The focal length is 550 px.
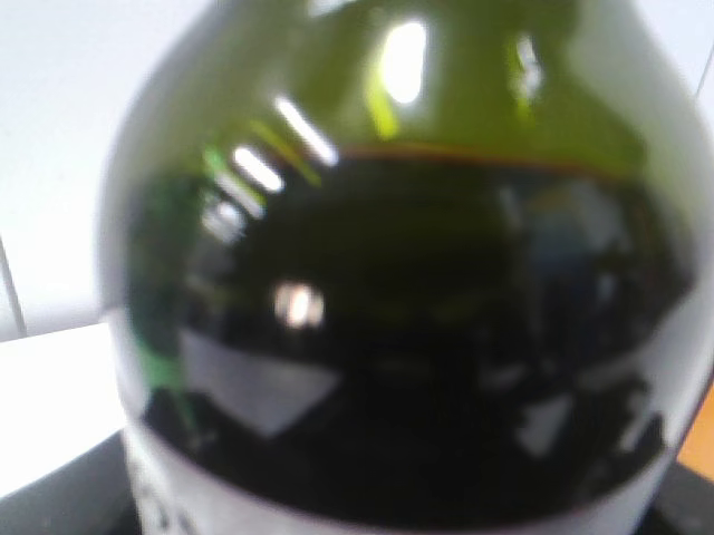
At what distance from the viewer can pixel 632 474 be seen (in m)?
0.075

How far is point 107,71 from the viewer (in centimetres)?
23.0

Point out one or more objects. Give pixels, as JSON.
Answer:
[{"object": "wine bottle", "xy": [402, 280]}]

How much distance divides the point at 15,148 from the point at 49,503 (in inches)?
8.22

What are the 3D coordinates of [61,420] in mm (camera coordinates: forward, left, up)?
(210, 113, -64)

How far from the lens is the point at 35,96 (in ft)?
0.736

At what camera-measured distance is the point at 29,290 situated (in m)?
0.261

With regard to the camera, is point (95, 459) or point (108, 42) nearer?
point (95, 459)

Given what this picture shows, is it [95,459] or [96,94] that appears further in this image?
[96,94]

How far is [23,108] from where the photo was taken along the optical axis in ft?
0.738

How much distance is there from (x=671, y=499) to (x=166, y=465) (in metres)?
0.067

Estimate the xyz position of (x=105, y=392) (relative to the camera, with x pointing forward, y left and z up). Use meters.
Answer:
(0.223, 0.103, -0.057)

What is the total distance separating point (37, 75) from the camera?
221 millimetres

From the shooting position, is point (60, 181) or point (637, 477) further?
point (60, 181)

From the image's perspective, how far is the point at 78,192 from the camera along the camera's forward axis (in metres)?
0.251

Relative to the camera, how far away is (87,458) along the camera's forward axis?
0.258 ft

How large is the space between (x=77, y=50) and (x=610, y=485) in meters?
0.237
